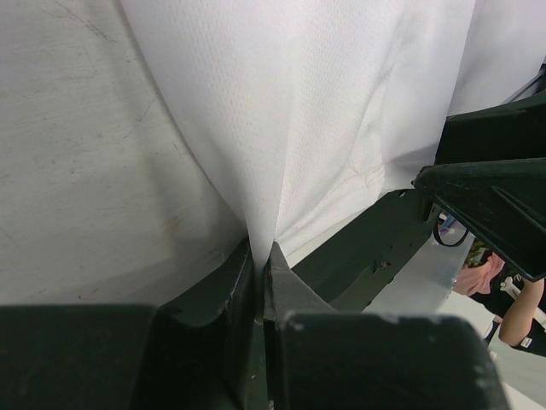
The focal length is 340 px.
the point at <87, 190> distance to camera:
89 mm
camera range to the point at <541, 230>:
167 mm
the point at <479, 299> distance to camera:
1345 mm
